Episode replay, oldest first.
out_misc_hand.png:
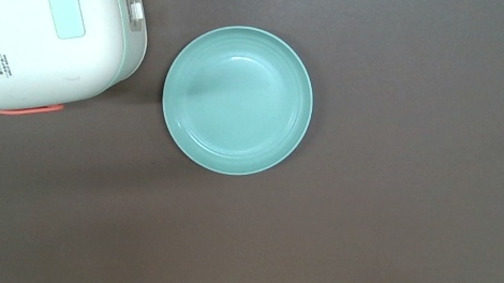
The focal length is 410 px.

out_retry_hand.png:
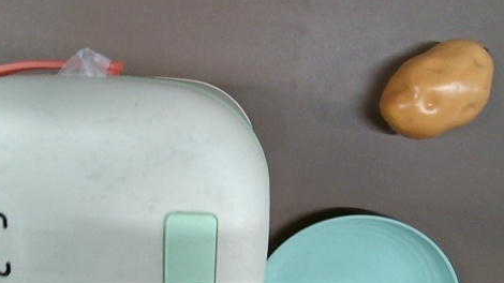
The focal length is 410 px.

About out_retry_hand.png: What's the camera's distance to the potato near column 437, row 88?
Around 31.0 cm.

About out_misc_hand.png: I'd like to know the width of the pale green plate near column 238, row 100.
19.9 cm

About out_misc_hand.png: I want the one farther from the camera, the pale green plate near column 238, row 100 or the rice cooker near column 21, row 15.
Looks like the pale green plate.

